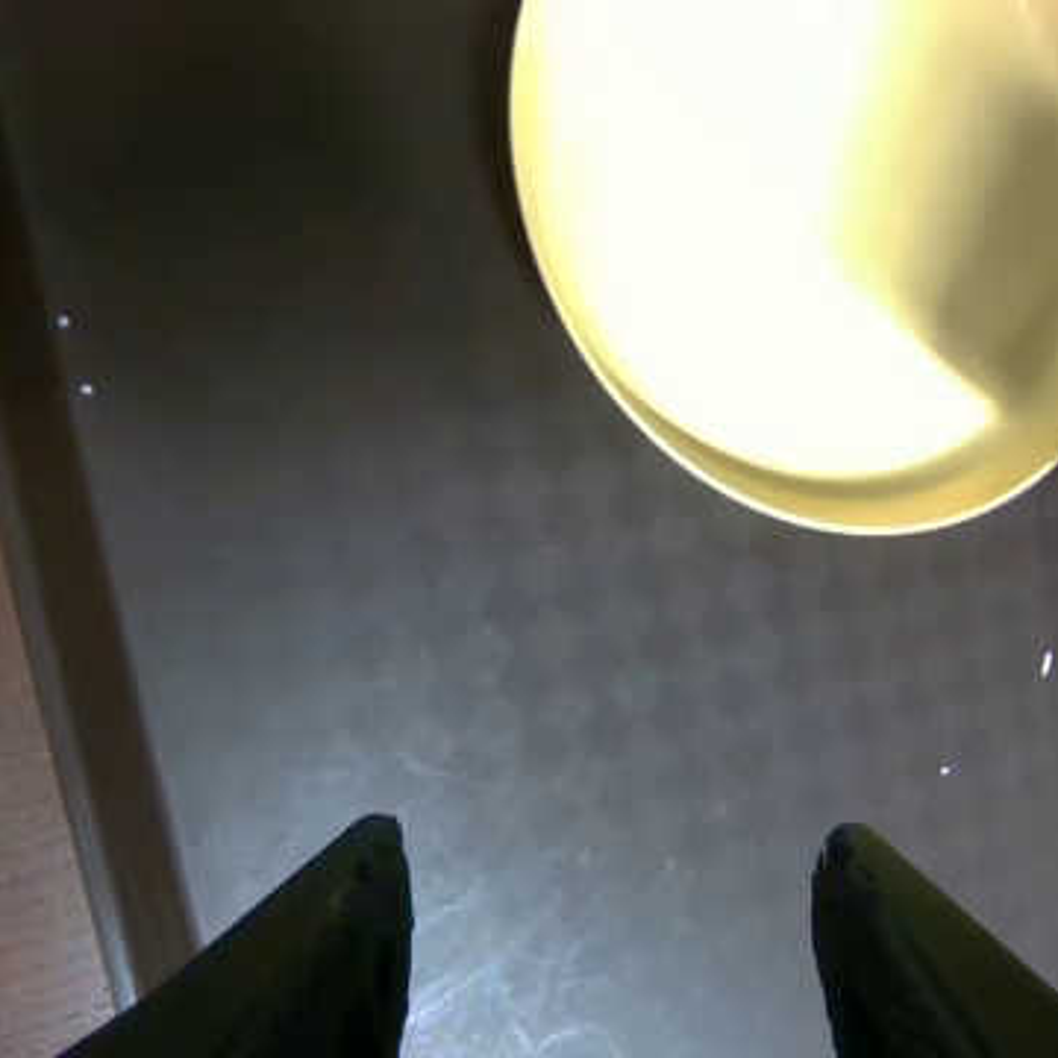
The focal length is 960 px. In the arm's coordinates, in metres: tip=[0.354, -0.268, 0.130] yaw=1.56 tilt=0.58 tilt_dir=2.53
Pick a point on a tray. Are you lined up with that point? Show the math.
Tray: at (395, 601)
Spot straight below the gripper: (408, 682)
Gap right in the picture ≈ -0.003 m
Gap up in the picture ≈ 0.019 m
Picture right, in the arm's axes = (cos(yaw), sin(yaw)) = (cos(1.56), sin(1.56)) = (0.011, 1.000)
Picture up, in the arm's axes = (-sin(yaw), cos(yaw)) = (-1.000, 0.011)
Move = gap right × picture right + gap up × picture up = -0.003 × (0.011, 1.000) + 0.019 × (-1.000, 0.011) = (-0.019, -0.003) m
Target = tip + move = (0.354, -0.268) + (-0.019, -0.003) = (0.335, -0.271) m
Distance to move = √((-0.019)² + (-0.003)²) = 0.019 m
Lined up (within 0.02 m)? 0.019 < 0.02, so yes
